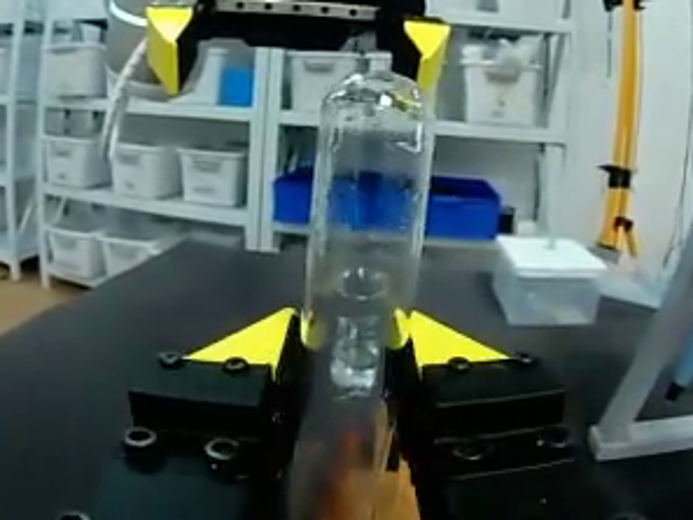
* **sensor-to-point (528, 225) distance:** 6 ft
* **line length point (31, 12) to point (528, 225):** 9 ft
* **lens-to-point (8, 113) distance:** 6 ft
